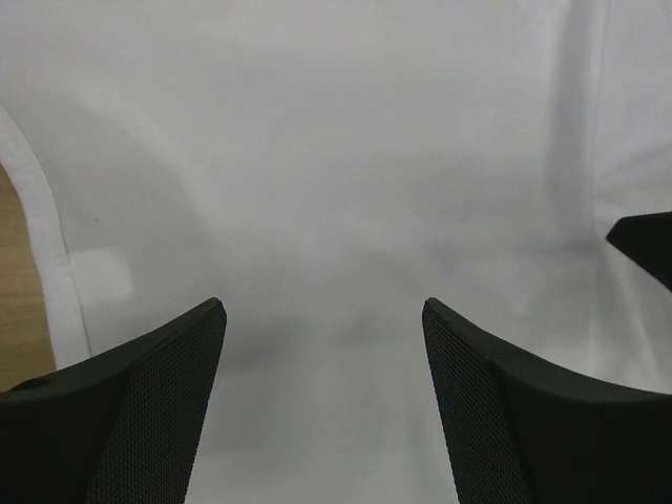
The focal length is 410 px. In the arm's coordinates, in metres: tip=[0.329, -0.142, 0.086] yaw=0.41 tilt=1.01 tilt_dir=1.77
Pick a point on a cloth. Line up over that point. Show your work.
Cloth: at (322, 165)
Going straight down, the gripper lands at: (284, 306)
Offset right in the image ≈ 0.020 m
Offset up in the image ≈ 0.077 m
Image right, in the arm's axes = (cos(yaw), sin(yaw)) = (cos(0.41), sin(0.41)) = (0.917, 0.399)
Image up, in the arm's axes = (-sin(yaw), cos(yaw)) = (-0.399, 0.917)
Move = offset right · image right + offset up · image up = 0.020 · (0.917, 0.399) + 0.077 · (-0.399, 0.917) = (-0.012, 0.079) m
New position = tip + move = (0.329, -0.142) + (-0.012, 0.079) = (0.317, -0.063) m
Length of the move = √((-0.012)² + 0.079²) = 0.080 m
Lined up before moving (within 0.02 m)? 0.080 ≥ 0.02, so no
